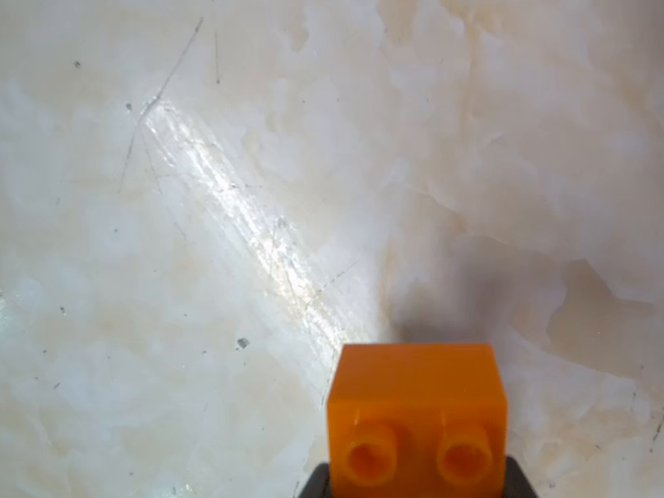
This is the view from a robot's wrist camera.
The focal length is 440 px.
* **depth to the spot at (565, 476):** 13.9 cm.
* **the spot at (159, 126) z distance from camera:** 14.3 cm.
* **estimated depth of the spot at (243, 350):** 15.4 cm.
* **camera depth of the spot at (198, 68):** 13.7 cm.
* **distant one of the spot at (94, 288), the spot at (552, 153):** The spot at (94, 288).
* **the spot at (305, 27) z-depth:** 12.7 cm.
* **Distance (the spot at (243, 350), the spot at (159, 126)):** 7.0 cm.
